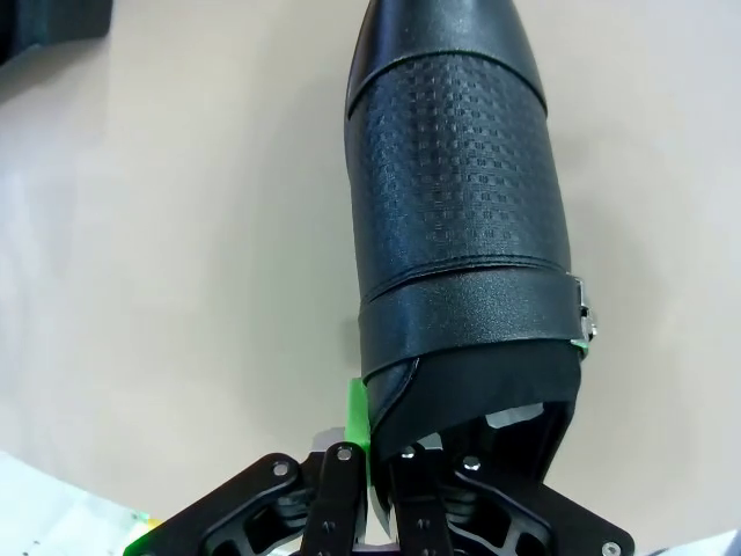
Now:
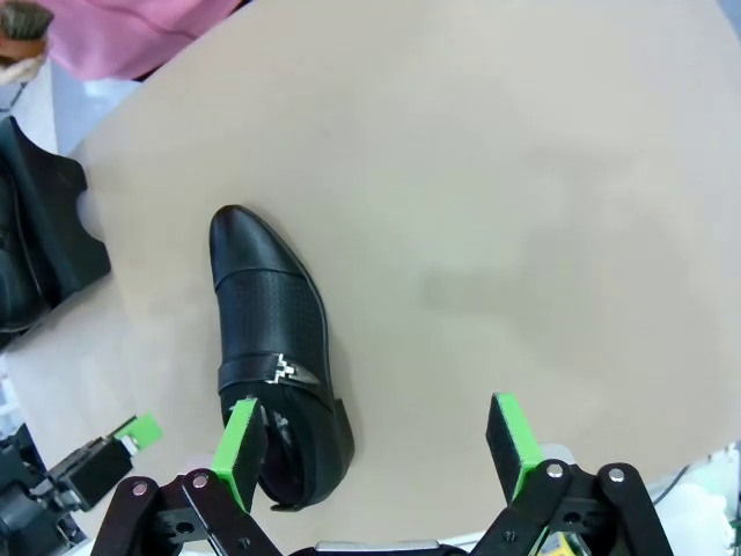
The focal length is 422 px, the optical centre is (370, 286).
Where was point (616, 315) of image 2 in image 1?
out of view
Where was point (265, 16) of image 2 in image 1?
out of view
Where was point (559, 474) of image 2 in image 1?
on the gripper
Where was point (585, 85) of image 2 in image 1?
out of view
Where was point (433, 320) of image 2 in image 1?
[662, 284]
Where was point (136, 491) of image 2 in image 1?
on the gripper
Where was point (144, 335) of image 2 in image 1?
[122, 152]
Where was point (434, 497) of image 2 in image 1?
hidden
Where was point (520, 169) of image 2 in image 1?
out of view
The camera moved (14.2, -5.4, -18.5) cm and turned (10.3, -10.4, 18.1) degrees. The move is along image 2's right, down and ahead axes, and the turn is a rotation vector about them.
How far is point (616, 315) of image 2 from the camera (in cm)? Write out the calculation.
Same point in image 1: out of view, so can't triangulate
Depth by eye ≈ 30.8 cm
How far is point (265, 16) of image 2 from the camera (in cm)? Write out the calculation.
Same point in image 1: out of view, so can't triangulate
Depth by eye ≈ 35.8 cm
